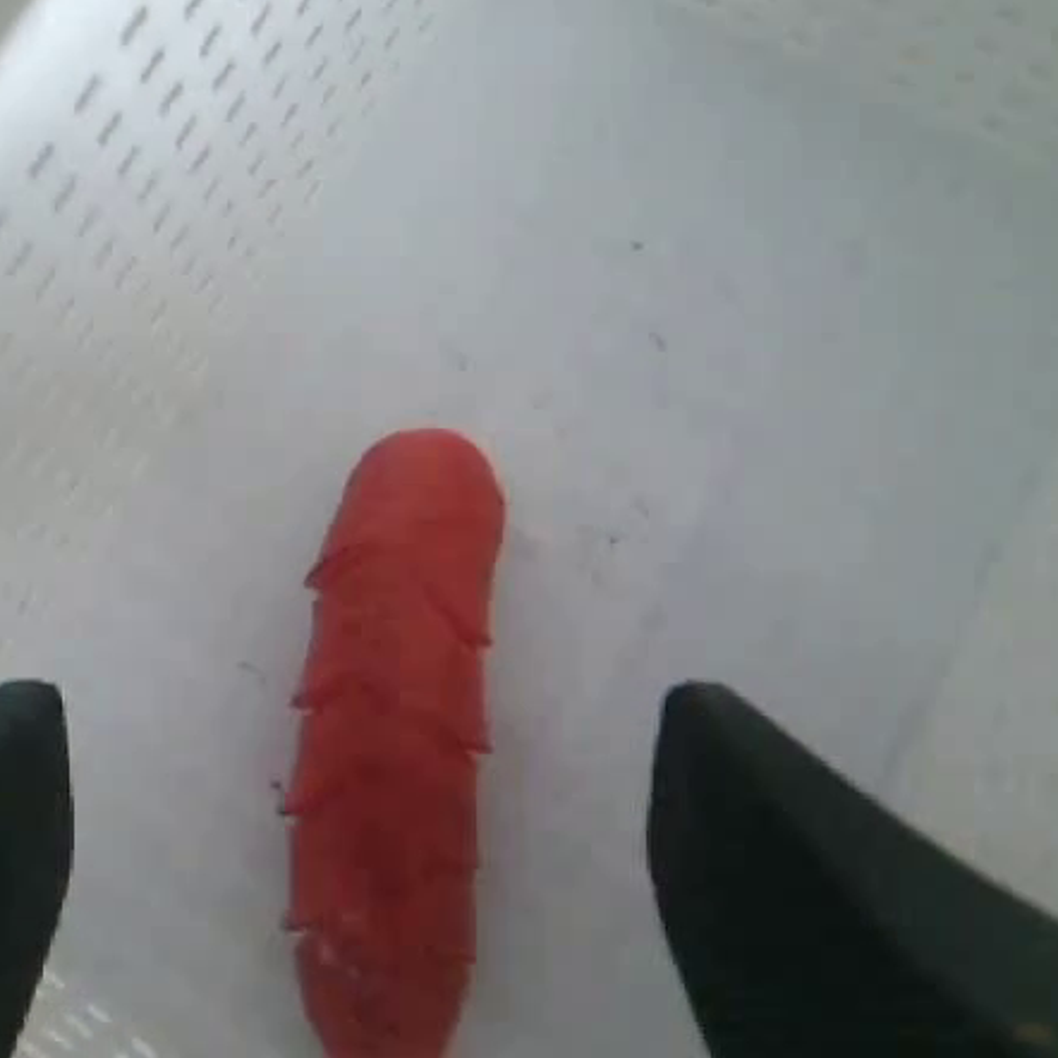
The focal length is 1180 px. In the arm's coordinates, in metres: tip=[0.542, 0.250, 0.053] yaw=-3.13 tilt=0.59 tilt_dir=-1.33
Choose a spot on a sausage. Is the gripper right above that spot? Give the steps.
Sausage: at (398, 561)
Where the gripper would land: (411, 748)
Error right in the picture ≈ -0.003 m
Error up in the picture ≈ 0.027 m
Picture right, in the arm's axes = (cos(yaw), sin(yaw)) = (cos(-3.13), sin(-3.13)) = (-1.000, -0.012)
Picture up, in the arm's axes = (-sin(yaw), cos(yaw)) = (0.012, -1.000)
Move = error right × picture right + error up × picture up = -0.003 × (-1.000, -0.012) + 0.027 × (0.012, -1.000) = (0.003, -0.027) m
Target = tip + move = (0.542, 0.250) + (0.003, -0.027) = (0.545, 0.223) m
Length of the move = √(0.003² + (-0.027)²) = 0.027 m
Lined up (within 0.02 m)? 0.027 ≥ 0.02, so no
